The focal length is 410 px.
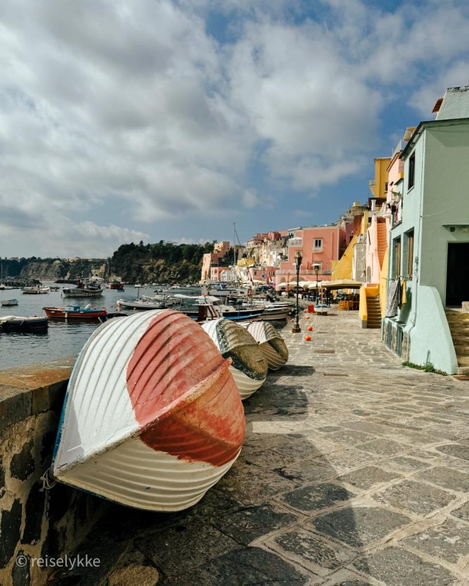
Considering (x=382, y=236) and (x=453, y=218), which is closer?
(x=453, y=218)

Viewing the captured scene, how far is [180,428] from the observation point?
2.59 m

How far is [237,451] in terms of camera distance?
133 inches

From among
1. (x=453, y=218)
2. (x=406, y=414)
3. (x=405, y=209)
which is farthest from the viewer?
(x=405, y=209)

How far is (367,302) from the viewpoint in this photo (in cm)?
2017

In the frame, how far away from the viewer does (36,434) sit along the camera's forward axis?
97.7 inches

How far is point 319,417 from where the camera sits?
18.8 feet

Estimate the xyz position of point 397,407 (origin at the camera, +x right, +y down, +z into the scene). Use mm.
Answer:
(2509, 1772, 6254)

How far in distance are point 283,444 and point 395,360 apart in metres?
7.82

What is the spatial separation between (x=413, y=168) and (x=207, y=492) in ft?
36.3

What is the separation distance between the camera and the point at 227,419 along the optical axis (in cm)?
310

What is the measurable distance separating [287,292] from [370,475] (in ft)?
167

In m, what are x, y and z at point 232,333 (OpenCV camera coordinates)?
(-0.03, 0.63, 6.25)

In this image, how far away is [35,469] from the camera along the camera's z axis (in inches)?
95.7

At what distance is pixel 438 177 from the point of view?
9977mm

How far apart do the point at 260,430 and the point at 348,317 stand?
2112cm

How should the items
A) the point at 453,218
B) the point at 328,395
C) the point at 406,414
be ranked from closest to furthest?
the point at 406,414 → the point at 328,395 → the point at 453,218

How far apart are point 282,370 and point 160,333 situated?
6.71 meters

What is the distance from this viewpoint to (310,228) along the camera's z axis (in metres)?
54.6

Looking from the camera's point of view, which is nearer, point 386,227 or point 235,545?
point 235,545

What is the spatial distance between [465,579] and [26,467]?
268 cm

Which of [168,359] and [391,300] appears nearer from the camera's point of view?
[168,359]

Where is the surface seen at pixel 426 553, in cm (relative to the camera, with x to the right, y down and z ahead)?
(127, 172, 267)
